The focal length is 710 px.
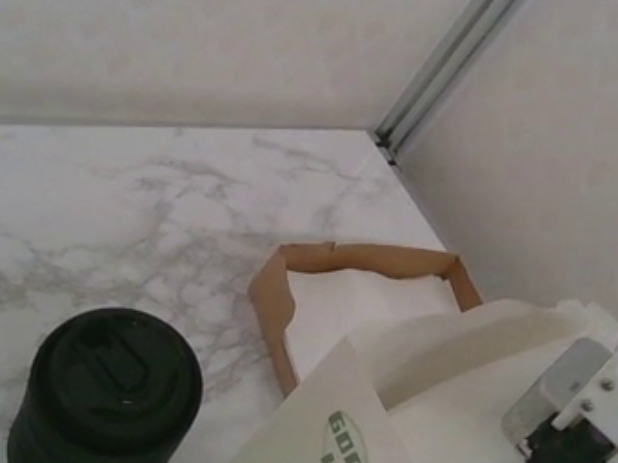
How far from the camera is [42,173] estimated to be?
55.7cm

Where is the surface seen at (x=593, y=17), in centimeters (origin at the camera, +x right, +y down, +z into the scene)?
(28.1, -21.2, 69.6)

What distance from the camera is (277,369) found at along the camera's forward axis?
53.9cm

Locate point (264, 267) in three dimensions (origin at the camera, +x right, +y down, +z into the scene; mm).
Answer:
(-35, 29, 563)

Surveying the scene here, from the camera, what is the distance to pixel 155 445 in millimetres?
359

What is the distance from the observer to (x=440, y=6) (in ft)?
2.448

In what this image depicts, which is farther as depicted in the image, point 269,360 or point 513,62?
point 513,62

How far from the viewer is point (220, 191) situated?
645mm

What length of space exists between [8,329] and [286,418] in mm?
280

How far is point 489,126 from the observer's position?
79.8 cm

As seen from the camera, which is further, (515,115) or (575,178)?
(515,115)

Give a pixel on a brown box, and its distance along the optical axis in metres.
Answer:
(293,284), 0.572 metres

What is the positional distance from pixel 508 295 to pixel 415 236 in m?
0.135

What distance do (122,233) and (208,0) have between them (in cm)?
20.7

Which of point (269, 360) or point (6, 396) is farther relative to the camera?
point (269, 360)

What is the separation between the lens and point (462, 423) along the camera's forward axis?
0.763 ft

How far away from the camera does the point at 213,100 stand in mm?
704

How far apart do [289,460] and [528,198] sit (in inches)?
23.02
